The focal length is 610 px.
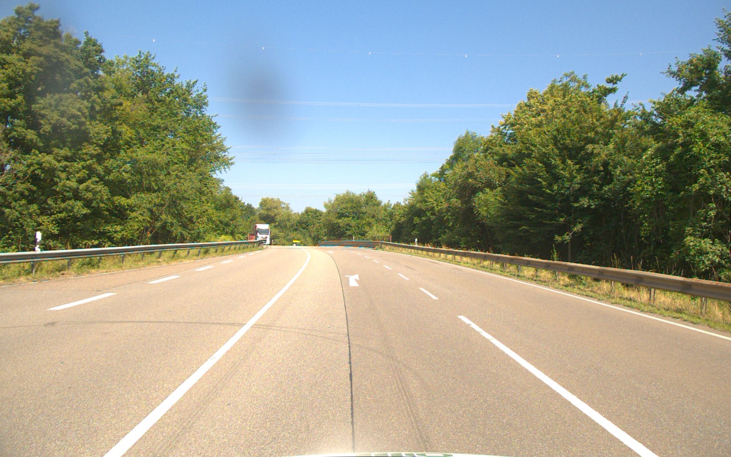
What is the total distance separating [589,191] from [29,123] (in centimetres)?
3111

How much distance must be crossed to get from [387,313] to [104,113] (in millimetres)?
34760

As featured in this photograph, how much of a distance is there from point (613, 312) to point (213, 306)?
25.8 feet

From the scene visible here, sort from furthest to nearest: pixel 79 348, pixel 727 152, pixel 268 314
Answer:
pixel 727 152 > pixel 268 314 > pixel 79 348

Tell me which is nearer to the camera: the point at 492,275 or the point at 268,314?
the point at 268,314

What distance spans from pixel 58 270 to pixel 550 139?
81.9 ft

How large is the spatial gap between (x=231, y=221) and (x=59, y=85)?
29745 millimetres

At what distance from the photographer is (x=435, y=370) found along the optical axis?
6.79 metres

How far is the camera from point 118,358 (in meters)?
7.13

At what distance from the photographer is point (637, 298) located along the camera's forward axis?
1421 centimetres

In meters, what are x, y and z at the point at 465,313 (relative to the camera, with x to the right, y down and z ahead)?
(1.79, 1.60, 11.68)

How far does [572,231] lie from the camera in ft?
107

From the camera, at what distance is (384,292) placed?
1564 cm

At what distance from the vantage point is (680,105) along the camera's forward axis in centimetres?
2161

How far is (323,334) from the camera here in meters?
9.10

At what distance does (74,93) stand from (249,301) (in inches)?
1164

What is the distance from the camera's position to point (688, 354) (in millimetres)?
7887

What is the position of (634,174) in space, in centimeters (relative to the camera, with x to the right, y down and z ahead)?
(893, -161, 2090)

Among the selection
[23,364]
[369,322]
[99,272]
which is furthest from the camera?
[99,272]

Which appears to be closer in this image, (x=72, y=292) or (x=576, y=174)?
(x=72, y=292)

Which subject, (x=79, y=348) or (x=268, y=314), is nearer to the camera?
(x=79, y=348)

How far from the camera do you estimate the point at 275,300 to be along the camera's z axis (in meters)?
13.3

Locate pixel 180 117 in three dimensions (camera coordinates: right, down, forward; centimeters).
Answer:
(-1774, -950, 5712)
